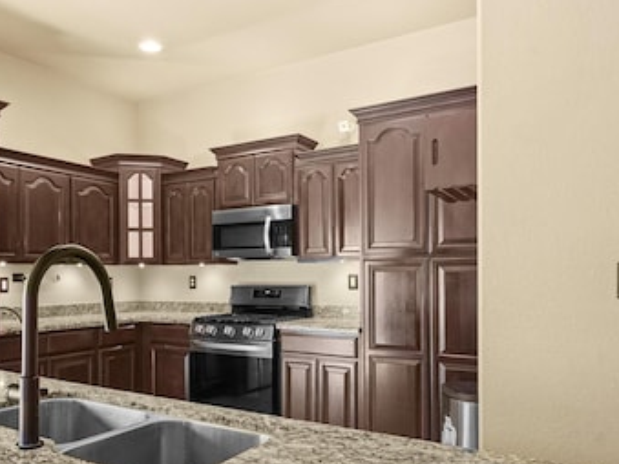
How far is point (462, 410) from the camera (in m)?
2.486
